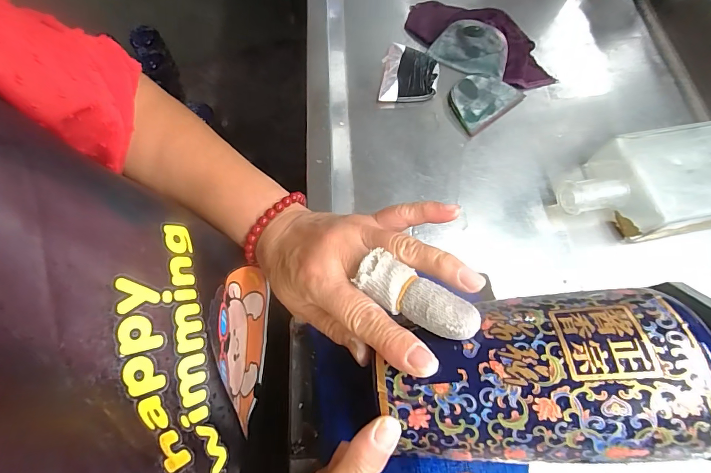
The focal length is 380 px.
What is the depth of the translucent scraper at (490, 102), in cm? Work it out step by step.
Edges: (464, 131), (521, 91)
True size ≈ 7.5 cm
Size in pixels = sqrt((521 - 464)^2 + (131 - 91)^2) = 70 px
Depth = focal length * true size / size in pixels = 380 * 7.5 / 70 = 40.7 cm
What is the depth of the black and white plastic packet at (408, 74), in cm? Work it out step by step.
Edges: (382, 74), (439, 74)
True size ≈ 6.3 cm
Size in pixels = 439 - 382 = 57 px
Depth = focal length * true size / size in pixels = 380 * 6.3 / 57 = 42.0 cm
